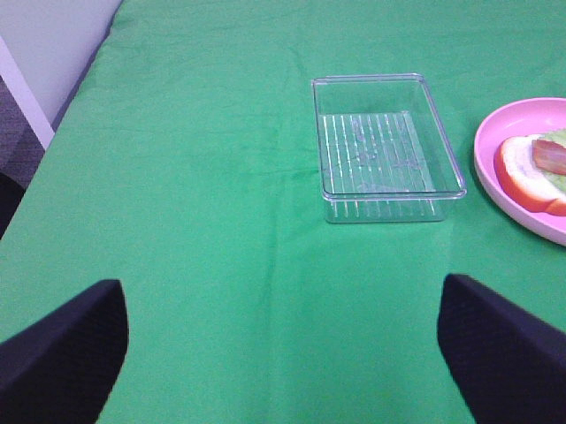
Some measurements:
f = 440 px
Question: In the direction the fingers point, how far is the bread slice at pixel (523, 181) ahead of the jaws? Measure in metres. Just the number.
Answer: 0.314

Question: Figure out whether the bread slice at pixel (523, 181) lies left or right of the hand.
Answer: right

